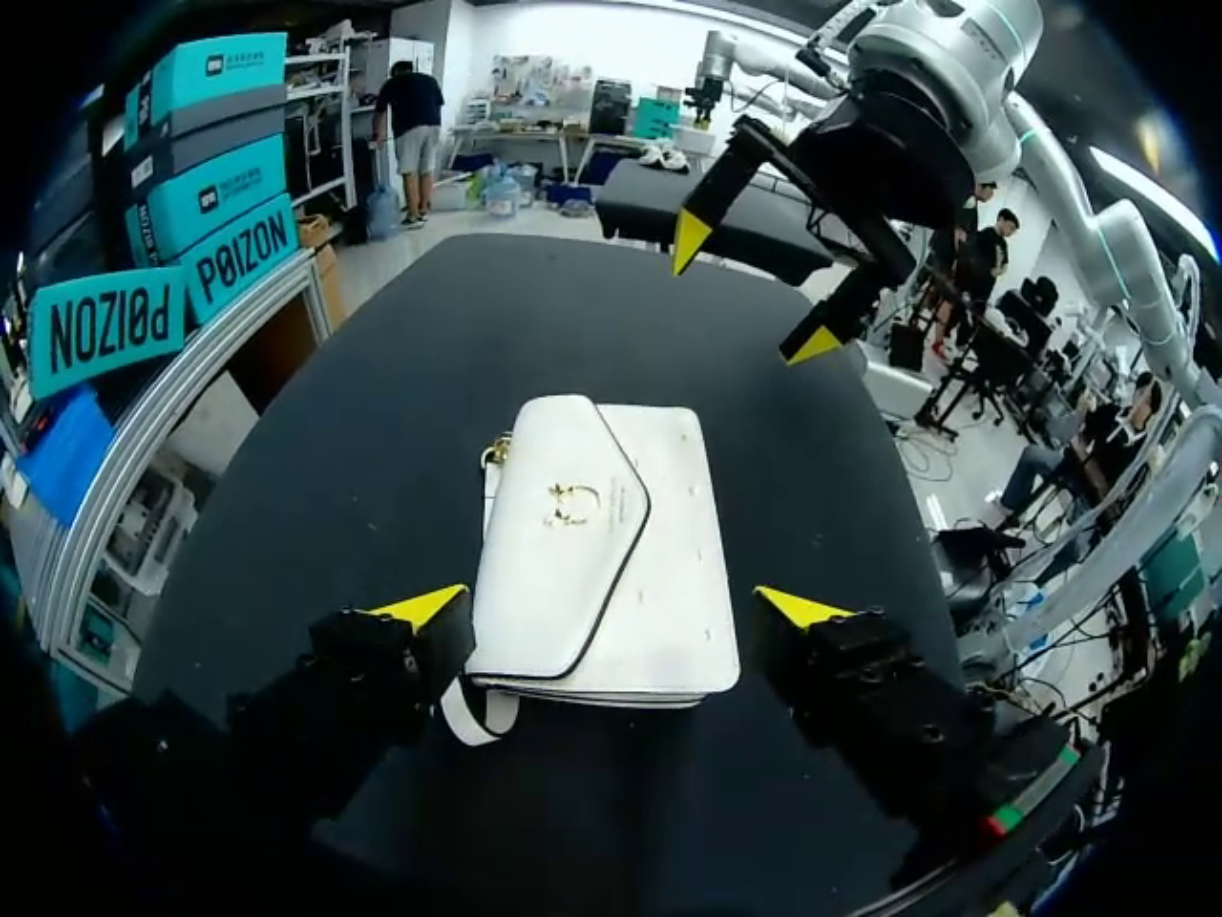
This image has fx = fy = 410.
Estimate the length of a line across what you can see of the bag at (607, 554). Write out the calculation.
Physical size ≈ 13.5 cm
Opposite edges: (478, 576), (718, 537)
Size in the image = sqrt((718 - 478)^2 + (576 - 537)^2) = 243 px
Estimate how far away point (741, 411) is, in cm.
39.4
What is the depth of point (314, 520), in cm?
24.8
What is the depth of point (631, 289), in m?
0.549
